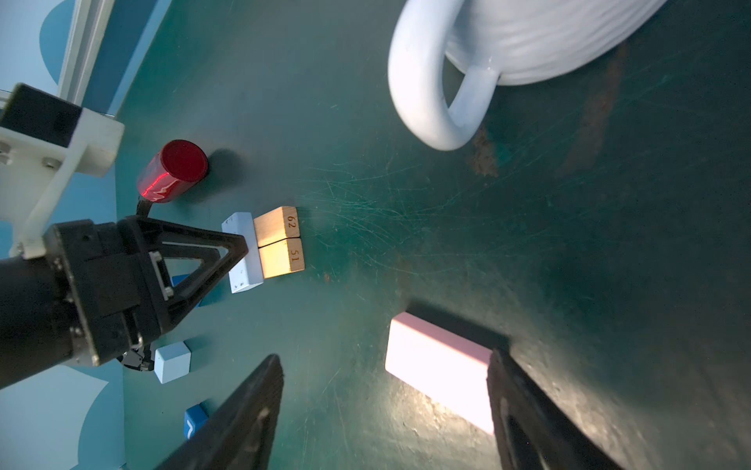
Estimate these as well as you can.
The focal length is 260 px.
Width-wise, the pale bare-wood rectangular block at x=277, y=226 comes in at 1 in.
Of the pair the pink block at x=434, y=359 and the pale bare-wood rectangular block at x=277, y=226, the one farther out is the pale bare-wood rectangular block.
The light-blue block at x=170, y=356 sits 13 in from the camera.
